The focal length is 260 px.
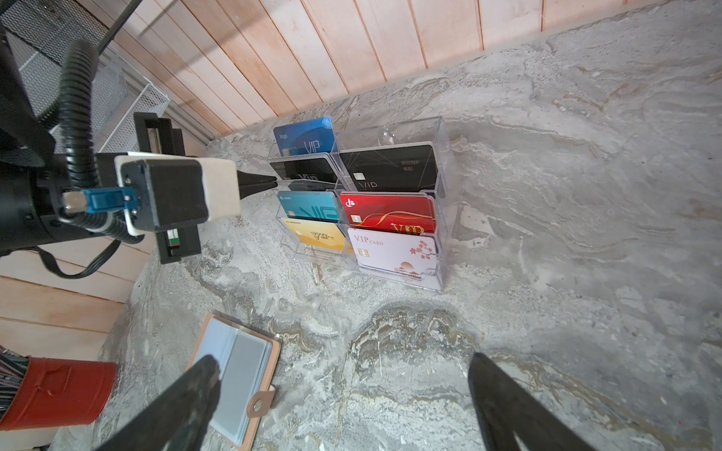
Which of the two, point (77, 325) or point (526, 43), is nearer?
point (526, 43)

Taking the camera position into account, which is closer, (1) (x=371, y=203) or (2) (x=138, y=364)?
(1) (x=371, y=203)

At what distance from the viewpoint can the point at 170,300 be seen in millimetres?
452

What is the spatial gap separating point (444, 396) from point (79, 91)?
0.900 ft

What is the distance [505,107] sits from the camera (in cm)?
28.9

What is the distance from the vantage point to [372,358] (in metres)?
0.245

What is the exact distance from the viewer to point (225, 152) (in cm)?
60.5

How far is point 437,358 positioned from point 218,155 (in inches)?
25.03

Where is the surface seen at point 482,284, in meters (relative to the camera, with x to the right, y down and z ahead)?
(0.102, 0.047, 0.228)

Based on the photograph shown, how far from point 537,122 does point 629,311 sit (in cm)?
17.0

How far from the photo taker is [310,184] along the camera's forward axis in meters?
0.274

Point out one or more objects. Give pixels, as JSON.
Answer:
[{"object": "clear rack", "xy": [443, 242]}]

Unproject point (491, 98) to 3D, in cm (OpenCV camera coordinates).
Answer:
(14.6, -13.5, 30.2)

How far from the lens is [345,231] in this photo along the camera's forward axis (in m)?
0.266

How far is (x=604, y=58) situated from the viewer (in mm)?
261

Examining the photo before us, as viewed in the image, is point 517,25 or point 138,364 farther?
point 138,364

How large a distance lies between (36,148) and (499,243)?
0.338 metres

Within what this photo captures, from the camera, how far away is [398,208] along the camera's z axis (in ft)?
0.716
